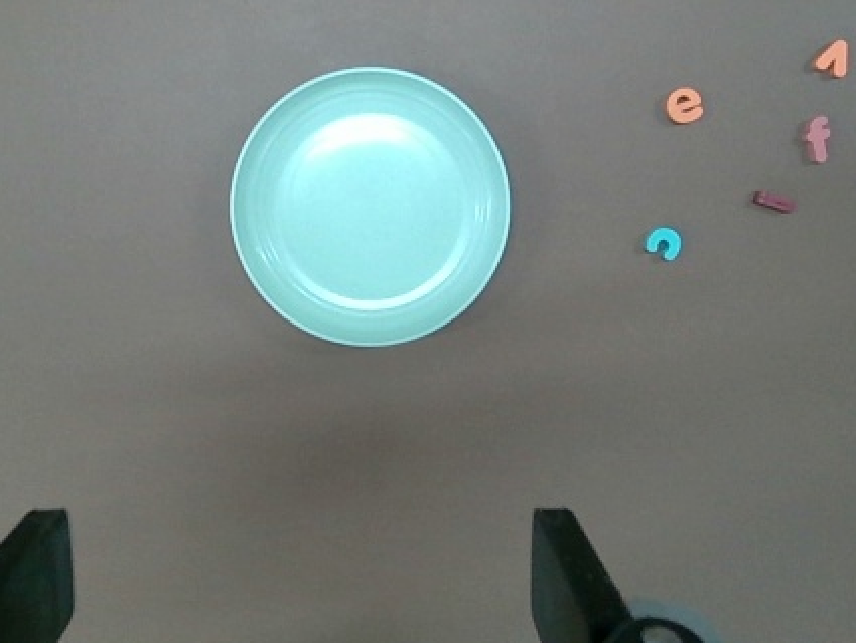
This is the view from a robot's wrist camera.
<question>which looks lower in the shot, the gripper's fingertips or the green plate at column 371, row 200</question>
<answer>the gripper's fingertips</answer>
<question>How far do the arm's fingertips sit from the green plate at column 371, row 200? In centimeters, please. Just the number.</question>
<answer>41.5</answer>
